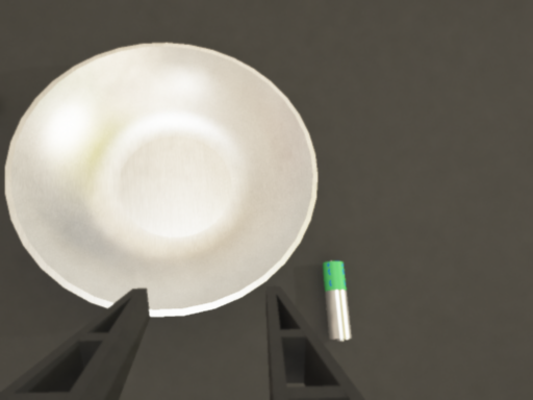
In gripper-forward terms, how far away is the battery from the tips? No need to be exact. Approximately 96 mm.
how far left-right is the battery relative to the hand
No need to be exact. Right 69 mm.
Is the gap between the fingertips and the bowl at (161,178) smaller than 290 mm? Yes.
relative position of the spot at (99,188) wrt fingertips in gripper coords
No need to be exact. Left 89 mm, then up 3 mm, then forward 131 mm.
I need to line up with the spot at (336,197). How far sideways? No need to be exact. Right 80 mm.
